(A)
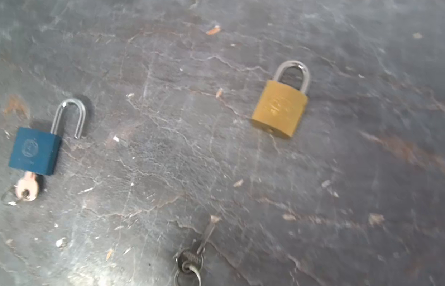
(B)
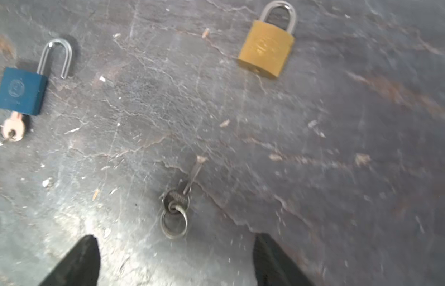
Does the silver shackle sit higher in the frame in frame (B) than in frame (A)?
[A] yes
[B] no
A
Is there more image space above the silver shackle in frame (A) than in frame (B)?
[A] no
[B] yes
B
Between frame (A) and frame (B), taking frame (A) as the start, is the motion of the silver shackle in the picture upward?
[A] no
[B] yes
B
